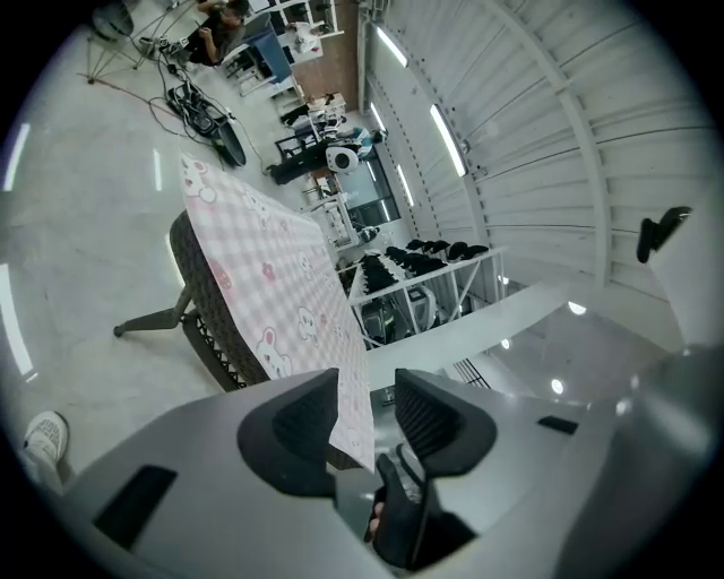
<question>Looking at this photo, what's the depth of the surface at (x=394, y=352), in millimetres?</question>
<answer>Approximately 1341 mm</answer>
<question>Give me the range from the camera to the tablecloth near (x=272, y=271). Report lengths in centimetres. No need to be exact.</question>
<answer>Approximately 29 cm</answer>
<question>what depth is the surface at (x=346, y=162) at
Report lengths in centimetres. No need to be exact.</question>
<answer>Approximately 190 cm</answer>
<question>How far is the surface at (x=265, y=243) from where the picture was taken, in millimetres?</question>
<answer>Approximately 291 mm</answer>
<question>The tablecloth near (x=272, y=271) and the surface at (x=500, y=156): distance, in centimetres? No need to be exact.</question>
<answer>Approximately 298 cm</answer>
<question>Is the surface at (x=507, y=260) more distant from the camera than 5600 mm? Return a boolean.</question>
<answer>False</answer>
